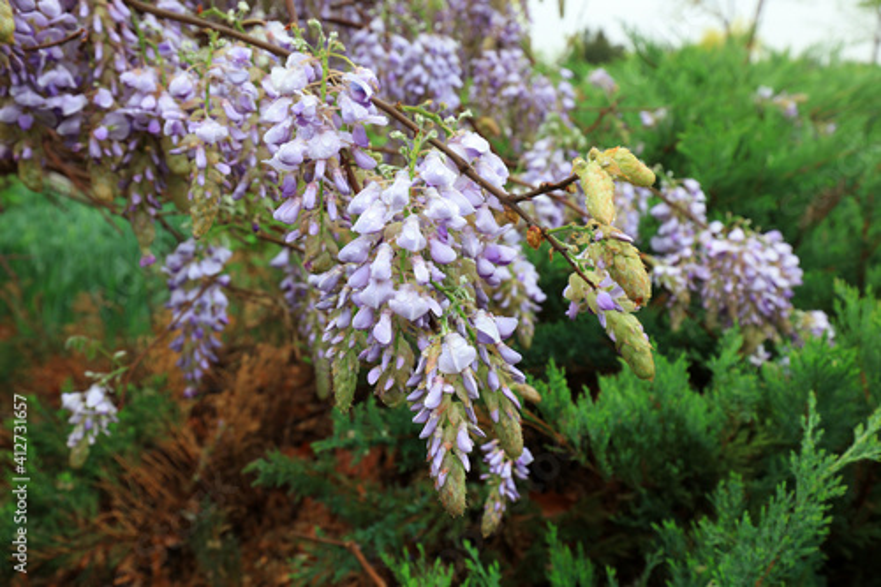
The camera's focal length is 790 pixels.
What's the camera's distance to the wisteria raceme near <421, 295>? 16.4in
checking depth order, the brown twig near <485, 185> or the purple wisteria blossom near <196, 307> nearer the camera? the brown twig
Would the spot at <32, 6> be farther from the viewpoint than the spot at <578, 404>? no
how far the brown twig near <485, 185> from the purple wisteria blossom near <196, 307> 16.6in
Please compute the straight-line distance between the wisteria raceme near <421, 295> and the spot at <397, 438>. 16.7in
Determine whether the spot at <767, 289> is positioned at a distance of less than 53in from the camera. yes
